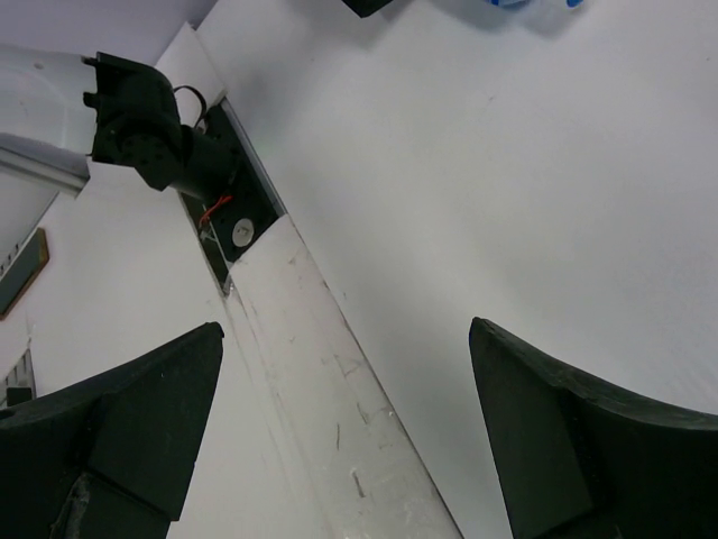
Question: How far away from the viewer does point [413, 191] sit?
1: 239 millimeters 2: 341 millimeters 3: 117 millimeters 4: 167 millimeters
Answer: 2

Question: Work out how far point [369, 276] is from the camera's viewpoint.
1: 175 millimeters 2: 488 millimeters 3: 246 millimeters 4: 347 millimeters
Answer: 4

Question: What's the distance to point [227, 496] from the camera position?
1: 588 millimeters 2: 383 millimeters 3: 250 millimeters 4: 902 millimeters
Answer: 2

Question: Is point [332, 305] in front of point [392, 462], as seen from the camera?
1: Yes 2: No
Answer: 2

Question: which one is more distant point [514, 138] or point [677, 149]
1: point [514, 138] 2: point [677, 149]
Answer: 1

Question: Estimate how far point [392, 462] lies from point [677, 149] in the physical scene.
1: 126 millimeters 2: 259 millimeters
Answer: 2

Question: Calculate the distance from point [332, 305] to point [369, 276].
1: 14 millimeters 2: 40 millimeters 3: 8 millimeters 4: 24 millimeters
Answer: 2

